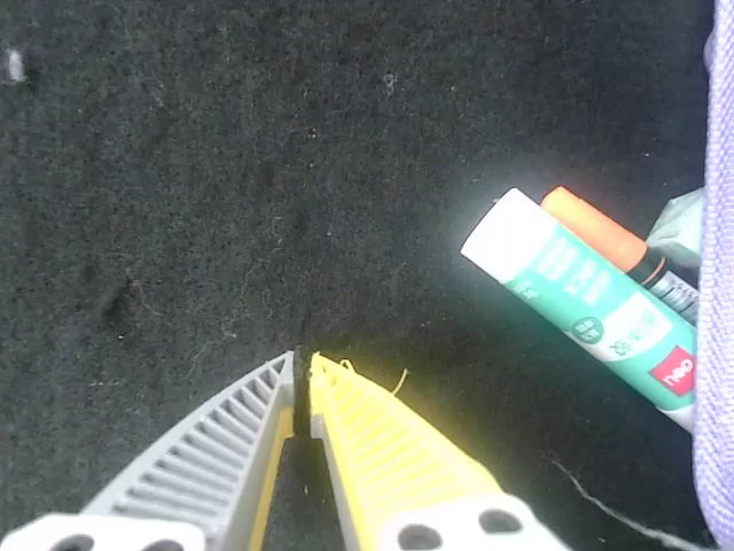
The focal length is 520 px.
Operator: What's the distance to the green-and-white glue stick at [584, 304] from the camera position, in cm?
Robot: Around 12.1 centimetres
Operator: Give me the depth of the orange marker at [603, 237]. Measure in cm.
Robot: Around 13.1 centimetres
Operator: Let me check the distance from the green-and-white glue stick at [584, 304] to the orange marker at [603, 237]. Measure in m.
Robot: Around 0.021 metres
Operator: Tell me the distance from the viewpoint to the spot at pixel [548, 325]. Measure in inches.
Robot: Around 5.6 inches
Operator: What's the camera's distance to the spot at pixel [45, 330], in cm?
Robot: Around 15.0 centimetres
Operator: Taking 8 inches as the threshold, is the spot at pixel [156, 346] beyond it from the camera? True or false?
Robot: False
